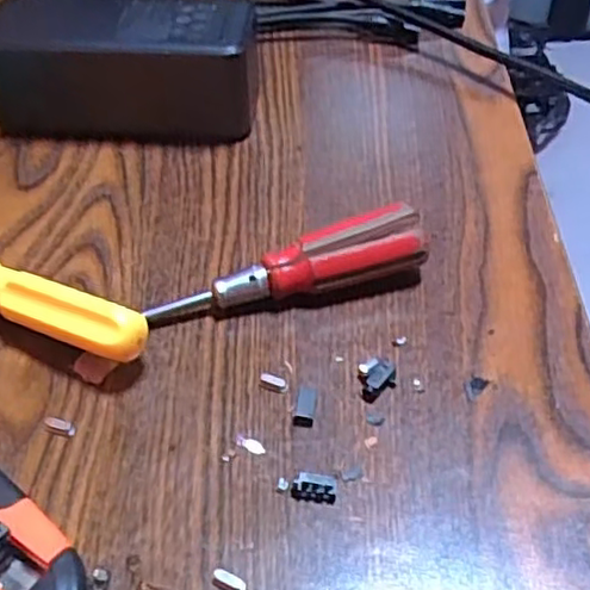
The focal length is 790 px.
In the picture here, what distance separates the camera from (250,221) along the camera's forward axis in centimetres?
34.5

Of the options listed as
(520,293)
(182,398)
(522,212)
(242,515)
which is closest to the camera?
(242,515)

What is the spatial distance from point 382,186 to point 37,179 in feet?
0.524

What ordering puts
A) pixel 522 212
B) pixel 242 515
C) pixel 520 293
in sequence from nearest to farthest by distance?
pixel 242 515 → pixel 520 293 → pixel 522 212

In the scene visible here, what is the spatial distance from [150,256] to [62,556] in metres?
0.141

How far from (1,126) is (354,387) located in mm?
230

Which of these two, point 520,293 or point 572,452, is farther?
point 520,293

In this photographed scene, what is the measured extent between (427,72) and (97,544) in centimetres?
30.5

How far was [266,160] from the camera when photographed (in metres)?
0.376

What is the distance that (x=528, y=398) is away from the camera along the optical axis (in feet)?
0.916

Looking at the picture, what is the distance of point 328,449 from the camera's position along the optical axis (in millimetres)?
266

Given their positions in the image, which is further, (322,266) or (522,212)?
(522,212)

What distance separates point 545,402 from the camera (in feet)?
0.913

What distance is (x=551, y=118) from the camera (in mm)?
1541

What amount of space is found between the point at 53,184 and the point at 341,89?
0.520ft

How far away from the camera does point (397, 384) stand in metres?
0.283

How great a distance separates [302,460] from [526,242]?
0.461ft

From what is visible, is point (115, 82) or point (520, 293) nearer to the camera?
point (520, 293)

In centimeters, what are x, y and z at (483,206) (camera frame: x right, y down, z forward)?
(8.3, -3.9, 35.0)

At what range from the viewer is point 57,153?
1.241 feet

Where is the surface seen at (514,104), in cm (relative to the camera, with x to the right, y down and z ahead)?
(11.1, -9.6, 40.3)

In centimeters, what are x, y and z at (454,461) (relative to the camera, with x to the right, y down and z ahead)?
(5.3, 5.5, 26.3)

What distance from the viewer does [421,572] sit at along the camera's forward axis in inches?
9.31
